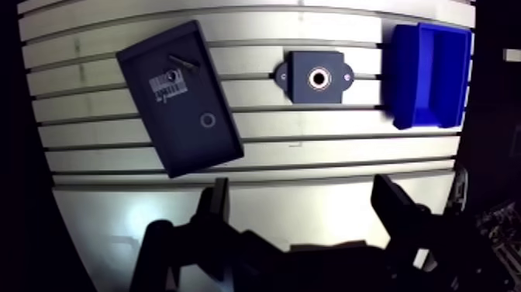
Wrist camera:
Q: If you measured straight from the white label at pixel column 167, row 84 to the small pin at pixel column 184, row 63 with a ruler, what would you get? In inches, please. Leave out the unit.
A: 1.7
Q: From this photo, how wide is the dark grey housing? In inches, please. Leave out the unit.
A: 3.0
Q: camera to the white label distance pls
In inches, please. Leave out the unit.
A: 16.5
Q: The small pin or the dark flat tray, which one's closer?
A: small pin
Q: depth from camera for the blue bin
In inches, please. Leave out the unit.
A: 15.7
